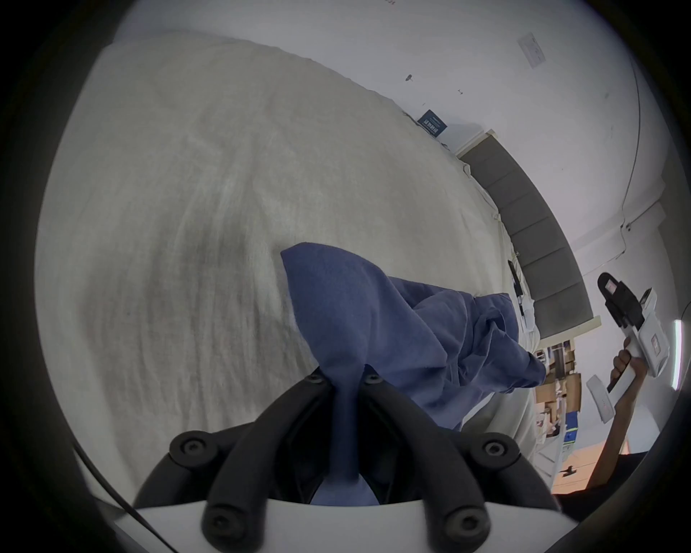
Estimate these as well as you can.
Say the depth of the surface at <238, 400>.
I'd estimate 8.8 cm.
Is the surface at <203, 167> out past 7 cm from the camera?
yep
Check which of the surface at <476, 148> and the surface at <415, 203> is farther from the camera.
That would be the surface at <476, 148>.
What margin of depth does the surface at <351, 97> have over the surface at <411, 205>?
About 10.9 cm further away.
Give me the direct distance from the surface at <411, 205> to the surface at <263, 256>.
They're about 24.4 cm apart.
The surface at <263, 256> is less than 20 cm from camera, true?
yep
